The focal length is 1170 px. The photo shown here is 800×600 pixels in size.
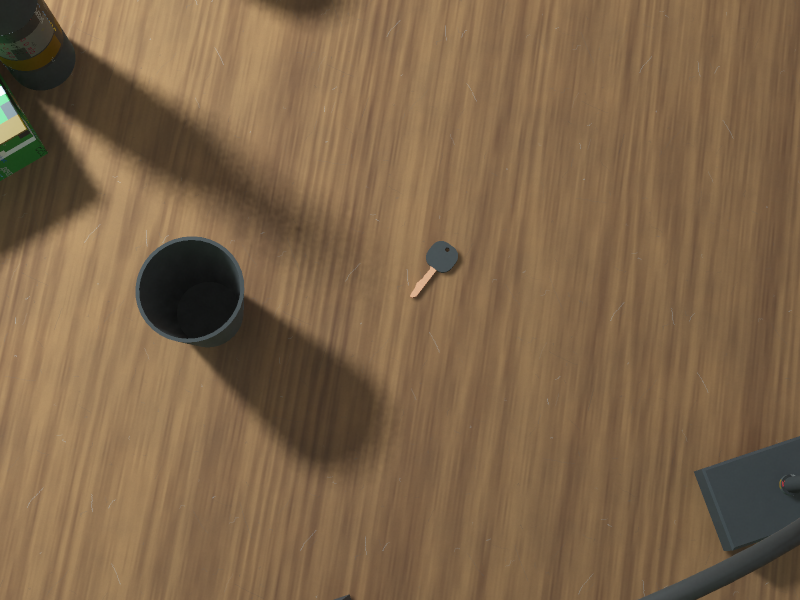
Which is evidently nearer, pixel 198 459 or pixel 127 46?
pixel 198 459

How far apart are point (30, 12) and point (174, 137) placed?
16.6 centimetres

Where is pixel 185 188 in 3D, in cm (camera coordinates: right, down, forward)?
(-19.1, -9.9, 104.2)

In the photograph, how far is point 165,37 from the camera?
1073mm

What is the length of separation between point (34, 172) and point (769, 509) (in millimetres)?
693

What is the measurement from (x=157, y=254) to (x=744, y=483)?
50.9cm

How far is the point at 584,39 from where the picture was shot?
107.2 cm

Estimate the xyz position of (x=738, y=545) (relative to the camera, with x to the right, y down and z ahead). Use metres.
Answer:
(0.273, 0.198, 0.945)

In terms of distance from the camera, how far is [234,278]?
96.8 centimetres

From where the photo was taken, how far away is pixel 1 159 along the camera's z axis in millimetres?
1009

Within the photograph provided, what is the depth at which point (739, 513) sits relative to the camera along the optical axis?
0.951 metres

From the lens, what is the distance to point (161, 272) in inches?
37.73

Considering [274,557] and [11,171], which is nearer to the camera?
[274,557]

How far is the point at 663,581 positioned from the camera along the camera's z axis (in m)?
0.969

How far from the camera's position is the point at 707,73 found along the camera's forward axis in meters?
1.065

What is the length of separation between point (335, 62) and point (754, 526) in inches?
21.31
